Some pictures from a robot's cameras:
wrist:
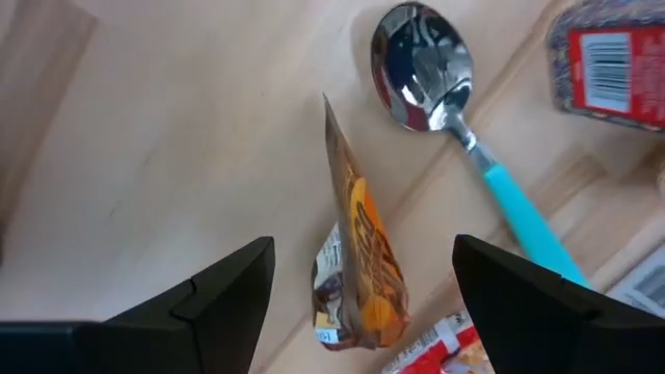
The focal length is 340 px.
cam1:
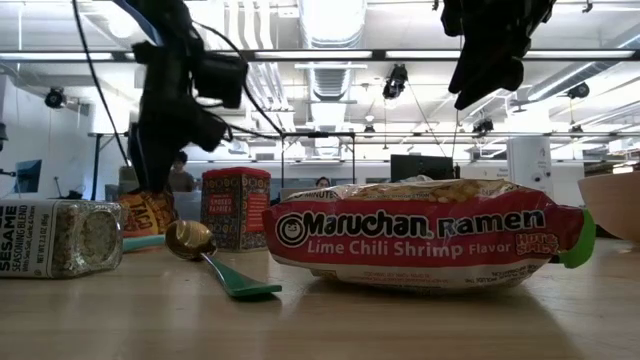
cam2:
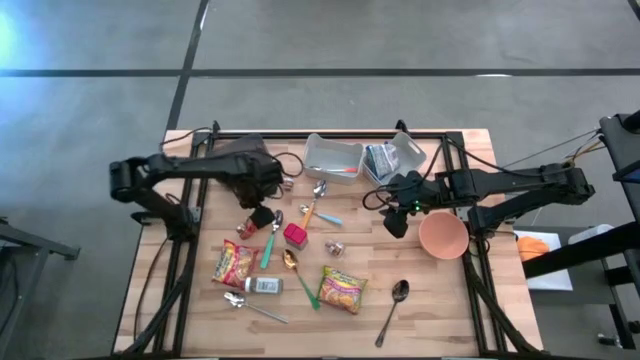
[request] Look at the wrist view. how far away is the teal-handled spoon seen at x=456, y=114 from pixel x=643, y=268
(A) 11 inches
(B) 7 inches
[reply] B
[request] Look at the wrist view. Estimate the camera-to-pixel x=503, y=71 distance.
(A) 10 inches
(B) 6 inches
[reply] B
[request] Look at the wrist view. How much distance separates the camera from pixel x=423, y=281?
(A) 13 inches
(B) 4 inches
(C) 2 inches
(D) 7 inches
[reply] D
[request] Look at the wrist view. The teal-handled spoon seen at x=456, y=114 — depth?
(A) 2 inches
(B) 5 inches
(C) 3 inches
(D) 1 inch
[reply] B
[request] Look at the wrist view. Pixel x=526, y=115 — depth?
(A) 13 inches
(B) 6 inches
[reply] B
